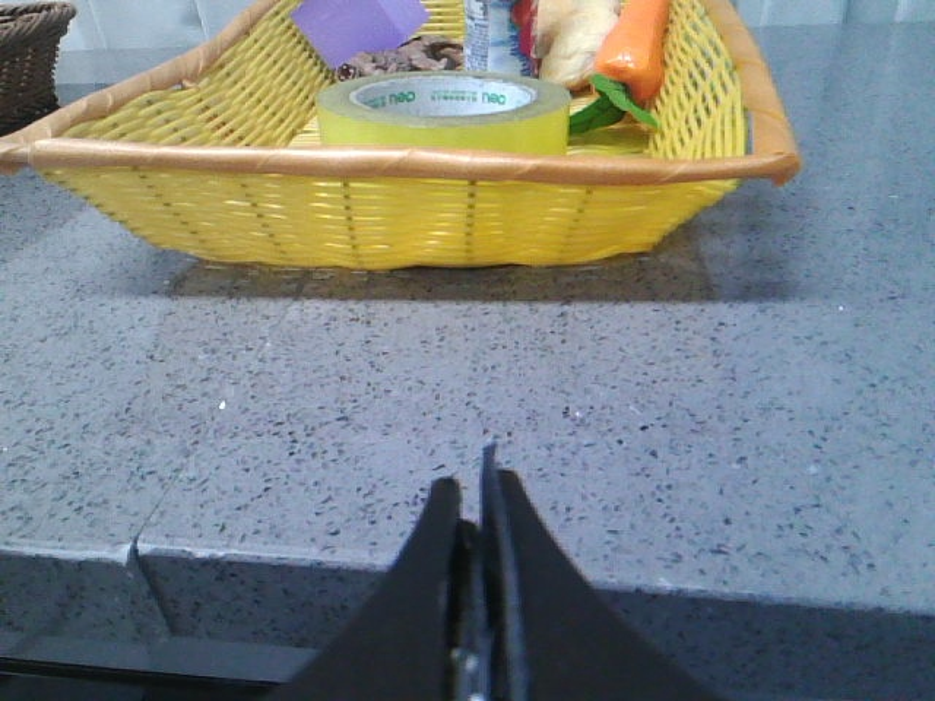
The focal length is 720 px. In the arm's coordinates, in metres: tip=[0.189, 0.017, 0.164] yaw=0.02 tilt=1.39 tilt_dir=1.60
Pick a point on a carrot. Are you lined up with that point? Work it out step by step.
Carrot: at (636, 44)
Where the gripper would land if lowered straight down: below the picture
Error right in the picture: about 0.098 m
Error up in the picture: about 0.358 m
Picture right, in the arm's axes = (cos(yaw), sin(yaw)) = (cos(0.02), sin(0.02)) = (1.000, 0.020)
Picture up, in the arm's axes = (-sin(yaw), cos(yaw)) = (-0.020, 1.000)
Move = error right * picture right + error up * picture up = 0.098 * (1.000, 0.020) + 0.358 * (-0.020, 1.000) = (0.091, 0.360) m
Target = tip + move = (0.189, 0.017) + (0.091, 0.360) = (0.280, 0.377) m
Length of the move = sqrt(0.091^2 + 0.360^2) = 0.371 m
Lined up (within 0.02 m)? 0.371 >= 0.02, so no
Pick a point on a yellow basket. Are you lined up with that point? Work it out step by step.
Yellow basket: at (411, 205)
Where the gripper would land if lowered straight down: below the picture
Error right in the picture: about -0.024 m
Error up in the picture: about 0.173 m
Picture right, in the arm's axes = (cos(yaw), sin(yaw)) = (cos(0.02), sin(0.02)) = (1.000, 0.020)
Picture up, in the arm's axes = (-sin(yaw), cos(yaw)) = (-0.020, 1.000)
Move = error right * picture right + error up * picture up = -0.024 * (1.000, 0.020) + 0.173 * (-0.020, 1.000) = (-0.027, 0.173) m
Target = tip + move = (0.189, 0.017) + (-0.027, 0.173) = (0.162, 0.190) m
Length of the move = sqrt((-0.027)^2 + 0.173^2) = 0.175 m
Lined up (within 0.02 m)? 0.175 >= 0.02, so no
